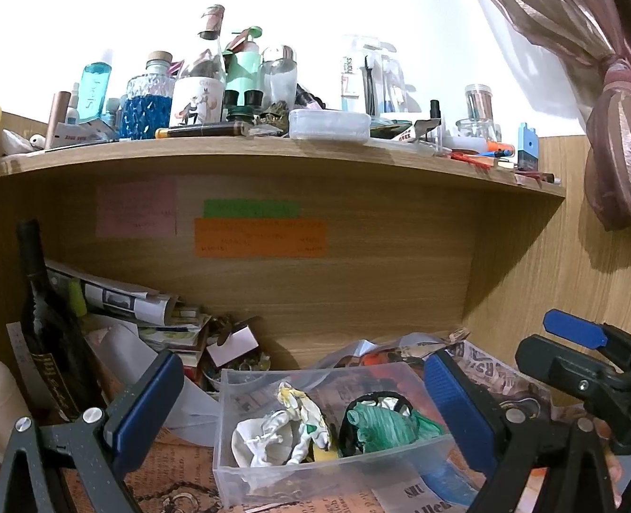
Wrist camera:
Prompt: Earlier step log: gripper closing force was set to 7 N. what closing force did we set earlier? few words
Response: 7 N

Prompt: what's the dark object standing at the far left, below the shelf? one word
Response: Bottle

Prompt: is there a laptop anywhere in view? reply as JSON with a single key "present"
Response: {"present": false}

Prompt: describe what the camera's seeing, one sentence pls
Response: A cluttered wooden shelf with bottles and small items on top, and below it a clear plastic bin holding crumpled white and green items, with newspapers, a dark bottle and black-and-blue clamp-like jaws around it.

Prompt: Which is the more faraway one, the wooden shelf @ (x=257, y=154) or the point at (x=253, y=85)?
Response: the point at (x=253, y=85)

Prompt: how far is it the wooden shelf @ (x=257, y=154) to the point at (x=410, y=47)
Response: I get 47.1 cm.

